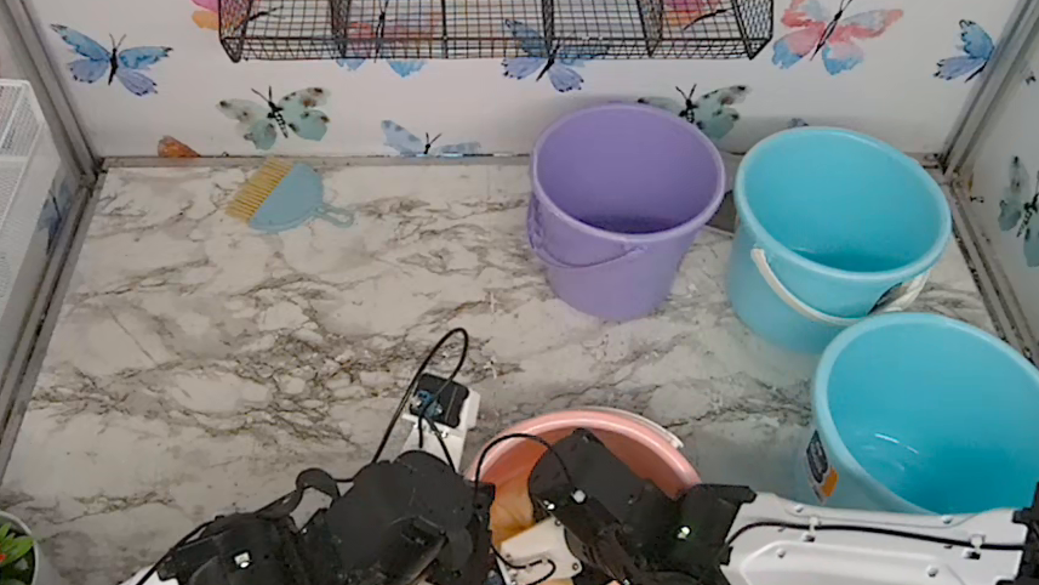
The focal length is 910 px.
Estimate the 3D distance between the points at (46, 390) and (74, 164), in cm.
35.6
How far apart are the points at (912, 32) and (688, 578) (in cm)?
80.5
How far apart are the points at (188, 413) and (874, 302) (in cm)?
73.8
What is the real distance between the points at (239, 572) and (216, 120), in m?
0.819
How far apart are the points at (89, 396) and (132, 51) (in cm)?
42.7
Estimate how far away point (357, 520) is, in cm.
52.3
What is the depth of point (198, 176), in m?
1.231
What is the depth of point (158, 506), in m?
0.931
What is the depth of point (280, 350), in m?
1.049
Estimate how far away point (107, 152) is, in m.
1.264
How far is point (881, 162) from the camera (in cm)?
99.3
